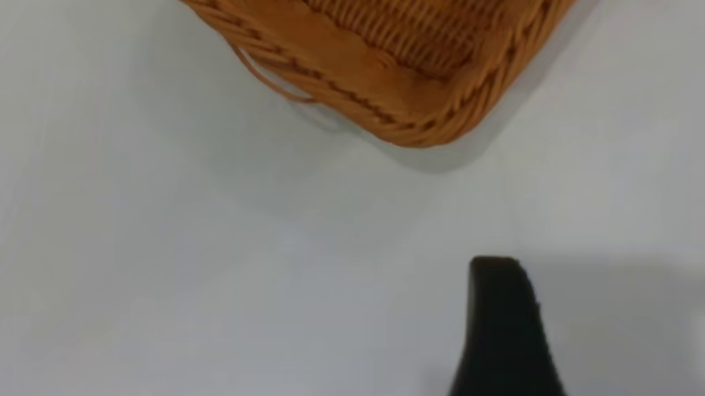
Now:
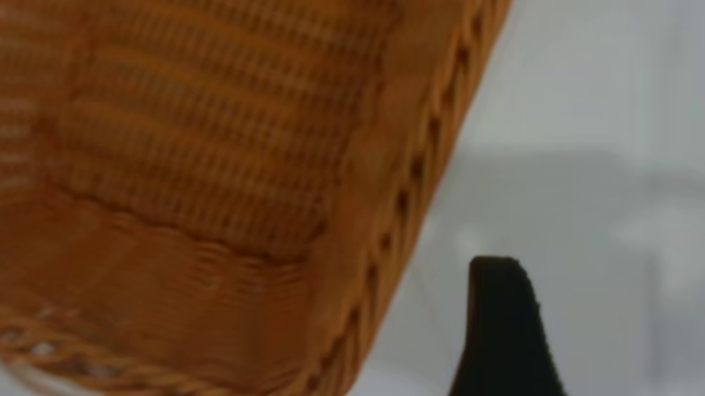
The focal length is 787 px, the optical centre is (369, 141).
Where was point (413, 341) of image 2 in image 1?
[499, 157]
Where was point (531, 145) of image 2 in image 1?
[644, 21]
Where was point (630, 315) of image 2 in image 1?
[686, 175]
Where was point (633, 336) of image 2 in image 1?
[683, 192]
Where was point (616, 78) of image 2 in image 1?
out of view
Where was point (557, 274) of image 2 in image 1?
[634, 129]
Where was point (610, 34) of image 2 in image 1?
out of view
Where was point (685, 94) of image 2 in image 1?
out of view
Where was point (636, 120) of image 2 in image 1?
out of view
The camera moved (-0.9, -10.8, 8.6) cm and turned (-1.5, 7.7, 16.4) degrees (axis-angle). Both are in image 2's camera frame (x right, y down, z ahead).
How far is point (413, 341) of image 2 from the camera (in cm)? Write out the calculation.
Match in image 1: (499, 157)
Lens distortion: small
Without the rotation = (499, 157) rotated by (1.5, -7.7, -16.4) degrees = (390, 115)
Shift in y = 115 - 341 = -226 px
Pixels from centre = 115 - 141 = -26 px
Depth = (focal length * move down - pixels from centre * move ahead) / shift = (787 * (-10.8) - (-26) * 8.6) / (-226) = (-8499.6 - (-223.6)) / (-226) = -8276 / (-226) = 36.6 cm
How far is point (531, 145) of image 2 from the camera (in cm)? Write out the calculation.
Match in image 1: (644, 21)
Lens distortion: small
Without the rotation = (644, 21) rotated by (1.5, -7.7, -16.4) degrees = (486, -52)
Shift in y = -52 - 145 = -197 px
Pixels from centre = -52 - 141 = -193 px
Depth = (focal length * move down - pixels from centre * move ahead) / shift = (787 * (-10.8) - (-193) * 8.6) / (-197) = (-8499.6 - (-1659.8)) / (-197) = -6839.8 / (-197) = 34.7 cm
